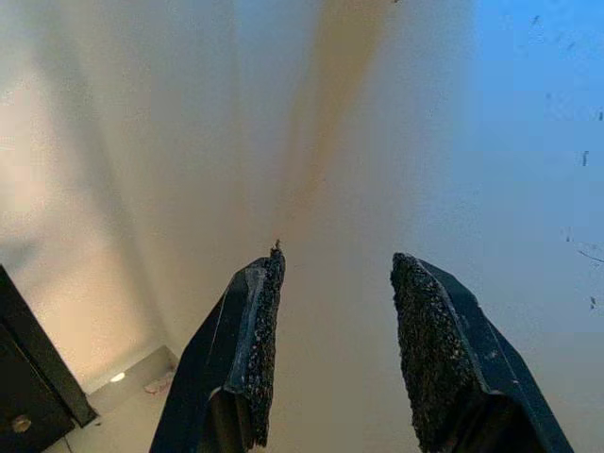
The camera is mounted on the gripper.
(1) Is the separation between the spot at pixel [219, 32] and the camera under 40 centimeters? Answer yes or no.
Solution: Yes.
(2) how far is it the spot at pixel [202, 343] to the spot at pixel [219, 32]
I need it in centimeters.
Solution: 26.9 centimeters.
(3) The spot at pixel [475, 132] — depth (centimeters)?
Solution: 17.2 centimeters.
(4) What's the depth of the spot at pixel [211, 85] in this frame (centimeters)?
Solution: 31.4 centimeters.
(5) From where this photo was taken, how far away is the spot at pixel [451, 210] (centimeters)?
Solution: 19.3 centimeters.
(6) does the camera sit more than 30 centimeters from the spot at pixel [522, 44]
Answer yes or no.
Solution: No.
